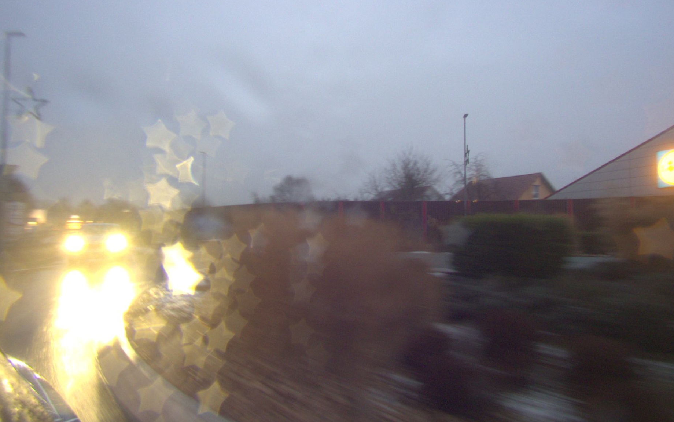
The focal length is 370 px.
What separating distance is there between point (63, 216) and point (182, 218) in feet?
129

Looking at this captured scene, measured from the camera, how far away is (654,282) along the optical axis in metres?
4.92

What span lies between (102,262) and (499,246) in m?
14.6

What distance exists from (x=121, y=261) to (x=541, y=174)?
61778 millimetres

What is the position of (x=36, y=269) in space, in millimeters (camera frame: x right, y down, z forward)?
(-11284, 2140, 13613)

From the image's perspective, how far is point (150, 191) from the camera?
56.7 metres

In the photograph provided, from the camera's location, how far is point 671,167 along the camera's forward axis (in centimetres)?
2442

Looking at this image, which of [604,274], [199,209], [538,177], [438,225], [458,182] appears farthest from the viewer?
[538,177]

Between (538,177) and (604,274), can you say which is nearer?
(604,274)

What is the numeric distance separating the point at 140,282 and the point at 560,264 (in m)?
25.1

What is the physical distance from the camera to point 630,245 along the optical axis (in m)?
5.76

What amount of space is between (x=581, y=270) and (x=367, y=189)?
4963 centimetres

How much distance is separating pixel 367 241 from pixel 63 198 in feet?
270

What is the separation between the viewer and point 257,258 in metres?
28.4

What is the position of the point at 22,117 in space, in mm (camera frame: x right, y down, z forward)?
(-11844, -3412, 13549)

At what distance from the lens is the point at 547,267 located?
537 cm

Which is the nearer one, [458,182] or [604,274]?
[604,274]

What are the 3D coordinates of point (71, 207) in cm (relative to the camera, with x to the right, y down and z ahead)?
(-4977, -69, 6778)

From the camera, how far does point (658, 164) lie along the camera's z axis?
25316mm

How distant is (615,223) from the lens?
594 cm

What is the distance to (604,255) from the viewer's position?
19.8 feet

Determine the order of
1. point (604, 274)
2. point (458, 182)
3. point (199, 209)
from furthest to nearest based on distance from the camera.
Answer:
point (458, 182)
point (199, 209)
point (604, 274)

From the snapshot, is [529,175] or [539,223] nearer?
[539,223]
